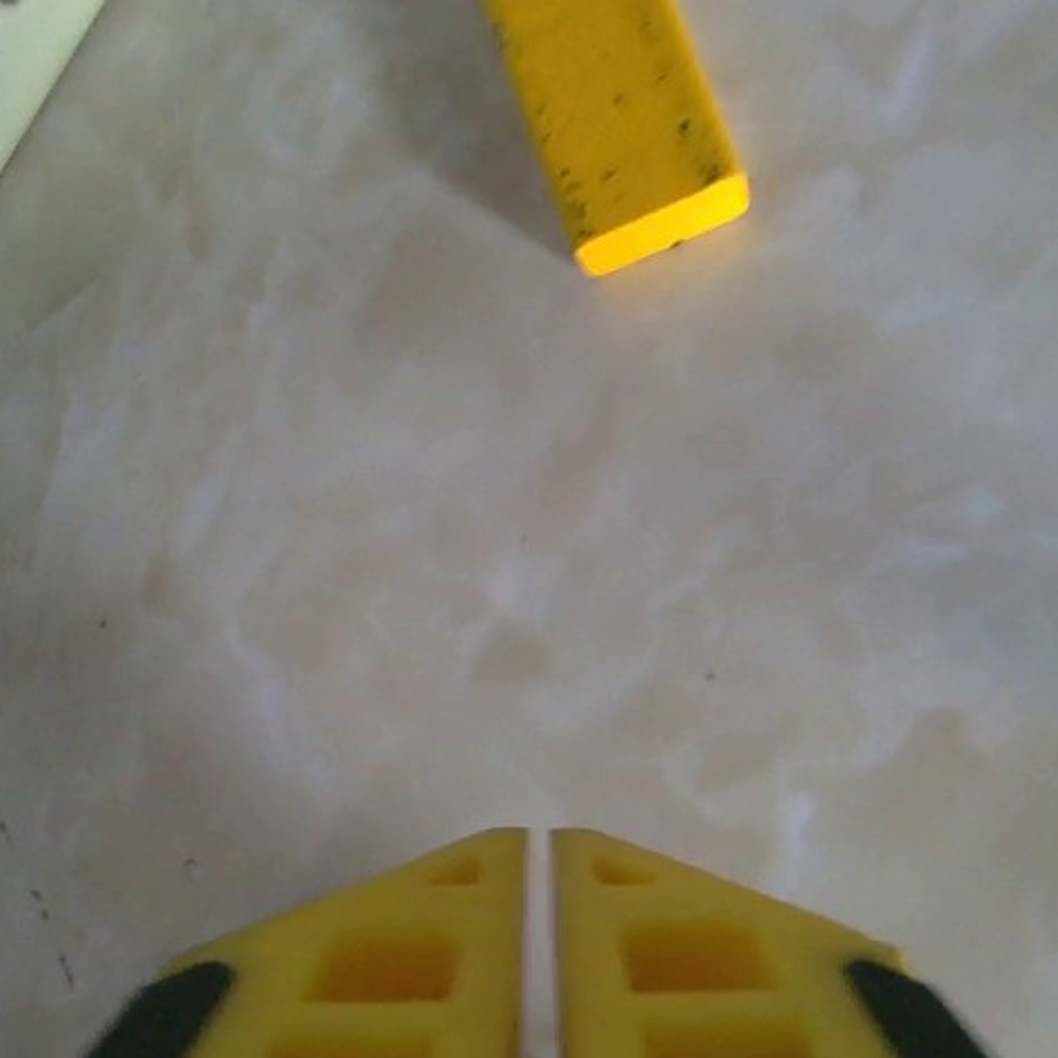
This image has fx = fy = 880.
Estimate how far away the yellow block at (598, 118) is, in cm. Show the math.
True size ≈ 2.9 cm
Opposite edges: (534, 142), (707, 79)
Size in pixels = √((707 - 534)² + (142 - 79)²) = 184 px
Depth = focal length · true size / size in pixels = 880 · 2.9 / 184 = 13.9 cm
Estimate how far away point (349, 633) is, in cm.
16.8
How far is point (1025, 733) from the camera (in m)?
0.132
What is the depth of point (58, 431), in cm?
19.2
